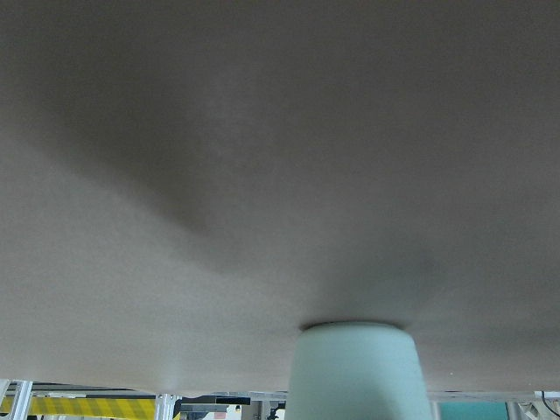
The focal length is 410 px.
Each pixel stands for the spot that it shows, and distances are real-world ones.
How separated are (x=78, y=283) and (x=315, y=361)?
0.10 metres

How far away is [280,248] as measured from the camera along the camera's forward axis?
0.342ft

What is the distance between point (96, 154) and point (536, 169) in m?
0.07

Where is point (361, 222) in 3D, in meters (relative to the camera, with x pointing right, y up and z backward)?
(0.018, -0.002, -0.089)

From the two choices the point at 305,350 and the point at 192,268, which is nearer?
the point at 192,268

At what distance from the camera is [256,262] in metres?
0.11

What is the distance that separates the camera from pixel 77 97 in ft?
0.18

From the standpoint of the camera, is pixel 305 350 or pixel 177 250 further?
pixel 305 350

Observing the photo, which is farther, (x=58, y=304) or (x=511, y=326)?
(x=511, y=326)

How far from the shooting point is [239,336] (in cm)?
22.8

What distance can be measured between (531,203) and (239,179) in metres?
0.06

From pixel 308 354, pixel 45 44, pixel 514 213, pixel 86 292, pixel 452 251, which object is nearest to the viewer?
pixel 45 44

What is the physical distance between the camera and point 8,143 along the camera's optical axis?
65 millimetres

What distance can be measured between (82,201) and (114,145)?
0.02 meters

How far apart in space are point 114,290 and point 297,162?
0.10 metres

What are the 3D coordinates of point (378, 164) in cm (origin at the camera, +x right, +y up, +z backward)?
(1.6, 0.8, -6.8)

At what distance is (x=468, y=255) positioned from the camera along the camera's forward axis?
10.6 cm

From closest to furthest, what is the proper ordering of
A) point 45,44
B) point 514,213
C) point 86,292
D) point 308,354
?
point 45,44, point 514,213, point 86,292, point 308,354

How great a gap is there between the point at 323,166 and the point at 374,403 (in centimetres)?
12.3

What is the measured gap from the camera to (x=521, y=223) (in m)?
0.09

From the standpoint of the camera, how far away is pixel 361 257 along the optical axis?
10.9 cm

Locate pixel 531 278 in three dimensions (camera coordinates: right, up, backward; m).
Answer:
(0.075, -0.020, -0.121)

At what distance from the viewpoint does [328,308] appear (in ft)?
0.54
